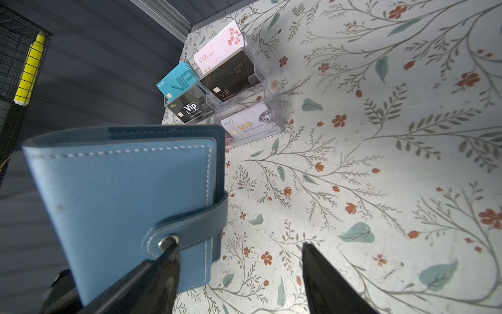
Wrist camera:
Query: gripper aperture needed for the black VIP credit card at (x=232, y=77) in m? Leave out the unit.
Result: 0.048
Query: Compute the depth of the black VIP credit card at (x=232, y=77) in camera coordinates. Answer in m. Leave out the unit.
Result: 0.260
